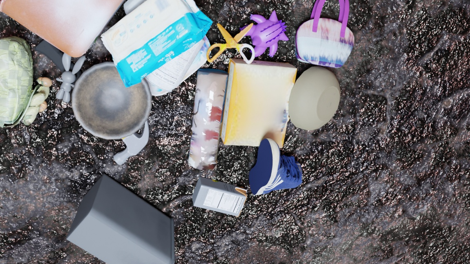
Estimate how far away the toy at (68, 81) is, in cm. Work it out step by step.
Edges: (82, 55), (65, 102)
Real size across the view ≈ 10.5 cm
Size in pixels = √((82 - 65)² + (102 - 55)²) = 50 px
Focal length ≈ 370 px
Depth = focal length × real size / size in pixels = 370 × 10.5 / 50 = 77.7 cm
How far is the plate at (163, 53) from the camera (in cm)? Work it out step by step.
Edges: (120, 78), (207, 17)
Real size across the view ≈ 23.3 cm
Size in pixels = √((207 - 120)² + (78 - 17)²) = 106 px
Depth = focal length × real size / size in pixels = 370 × 23.3 / 106 = 81.3 cm
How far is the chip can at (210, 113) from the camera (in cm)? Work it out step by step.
Edges: (213, 68), (199, 169)
Real size across the view ≈ 23.6 cm
Size in pixels = √((213 - 199)² + (169 - 68)²) = 102 px
Depth = focal length × real size / size in pixels = 370 × 23.6 / 102 = 85.6 cm
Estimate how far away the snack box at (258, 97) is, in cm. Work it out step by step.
Edges: (263, 61), (253, 146)
Real size across the view ≈ 19.8 cm
Size in pixels = √((263 - 253)² + (146 - 61)²) = 86 px
Depth = focal length × real size / size in pixels = 370 × 19.8 / 86 = 85.2 cm
